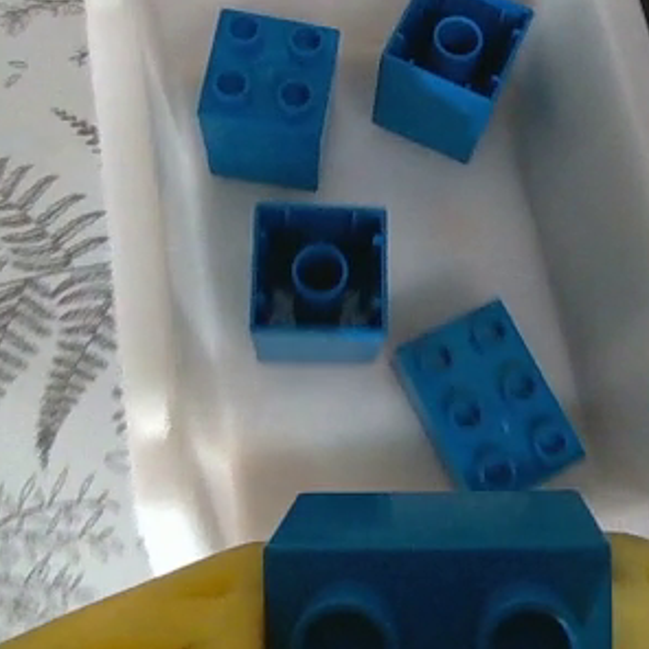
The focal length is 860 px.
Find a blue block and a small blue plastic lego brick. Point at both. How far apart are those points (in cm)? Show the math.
Blue block: at (498, 430), depth ≈ 21.7 cm
Small blue plastic lego brick: at (450, 51), depth ≈ 23.4 cm
Difference across the image ≈ 10.1 cm
Depth difference = 23.4 - 21.7 = 1.7 cm
Distance = √(difference across the image² + depth difference²) = √(10.1² + 1.7²) = 10.2 cm
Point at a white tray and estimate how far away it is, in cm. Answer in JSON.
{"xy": [573, 218], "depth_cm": 22.6}
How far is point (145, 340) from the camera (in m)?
0.158
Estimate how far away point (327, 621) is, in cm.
7.6
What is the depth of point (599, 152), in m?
0.204
